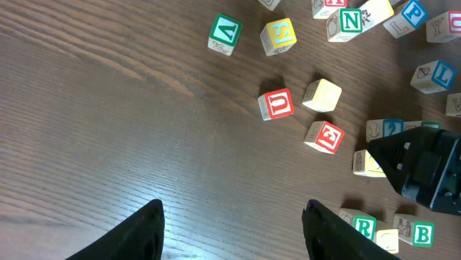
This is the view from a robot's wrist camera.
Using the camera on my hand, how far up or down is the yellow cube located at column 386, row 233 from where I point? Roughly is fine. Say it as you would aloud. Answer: Seventeen centimetres down.
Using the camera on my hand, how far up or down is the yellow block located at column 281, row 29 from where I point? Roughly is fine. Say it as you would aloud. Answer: Six centimetres up.
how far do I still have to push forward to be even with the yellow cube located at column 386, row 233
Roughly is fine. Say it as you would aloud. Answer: Thirteen centimetres.
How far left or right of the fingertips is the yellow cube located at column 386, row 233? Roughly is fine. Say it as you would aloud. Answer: Nineteen centimetres to the right.
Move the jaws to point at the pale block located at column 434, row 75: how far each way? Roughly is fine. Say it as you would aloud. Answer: Twenty-six centimetres to the right, then zero centimetres up.
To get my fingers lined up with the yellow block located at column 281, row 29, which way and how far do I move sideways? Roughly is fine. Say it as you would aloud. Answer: Six centimetres to the right.
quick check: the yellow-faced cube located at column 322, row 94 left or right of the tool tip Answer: Right.
